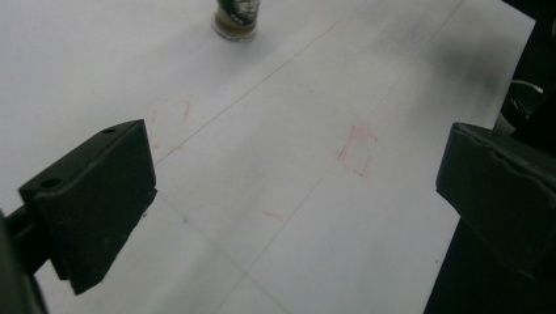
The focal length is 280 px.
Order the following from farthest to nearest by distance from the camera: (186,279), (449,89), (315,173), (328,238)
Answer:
(449,89), (315,173), (328,238), (186,279)

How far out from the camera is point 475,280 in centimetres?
20.3

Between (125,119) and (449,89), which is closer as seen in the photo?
(125,119)

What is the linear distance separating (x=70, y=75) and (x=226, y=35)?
127 mm

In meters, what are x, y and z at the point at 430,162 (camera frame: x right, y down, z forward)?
(0.137, 0.006, 0.251)

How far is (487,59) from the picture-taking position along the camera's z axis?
363 millimetres

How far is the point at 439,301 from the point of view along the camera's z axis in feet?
0.63

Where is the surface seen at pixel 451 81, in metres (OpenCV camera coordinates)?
(0.198, -0.085, 0.319)

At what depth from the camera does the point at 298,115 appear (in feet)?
0.78

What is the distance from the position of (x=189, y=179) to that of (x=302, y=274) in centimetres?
9.4

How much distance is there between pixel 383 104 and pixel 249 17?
0.480ft

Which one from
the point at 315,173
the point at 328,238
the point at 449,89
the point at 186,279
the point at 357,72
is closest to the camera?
the point at 186,279

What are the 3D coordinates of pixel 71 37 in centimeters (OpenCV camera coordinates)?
(-16.0, -9.3, 21.9)

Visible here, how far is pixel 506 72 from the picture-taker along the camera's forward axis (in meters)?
0.36

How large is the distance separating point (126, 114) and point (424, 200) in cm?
23.7

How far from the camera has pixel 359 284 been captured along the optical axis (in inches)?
7.22

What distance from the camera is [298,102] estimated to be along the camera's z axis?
0.24 m

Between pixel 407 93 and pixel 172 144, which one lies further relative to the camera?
pixel 407 93

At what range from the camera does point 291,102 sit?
0.24 meters

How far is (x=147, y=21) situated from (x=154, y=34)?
0.02m

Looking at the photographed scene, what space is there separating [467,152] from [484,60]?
1.227 feet

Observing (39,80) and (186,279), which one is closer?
(186,279)

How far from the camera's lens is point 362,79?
280mm
